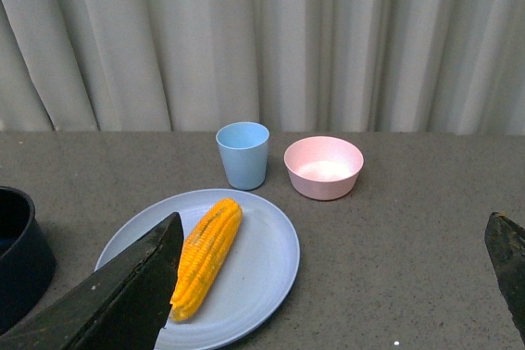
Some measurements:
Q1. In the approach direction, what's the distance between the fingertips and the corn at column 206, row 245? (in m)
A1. 0.210 m

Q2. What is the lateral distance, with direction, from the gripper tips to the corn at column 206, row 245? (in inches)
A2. 4.2 in to the left

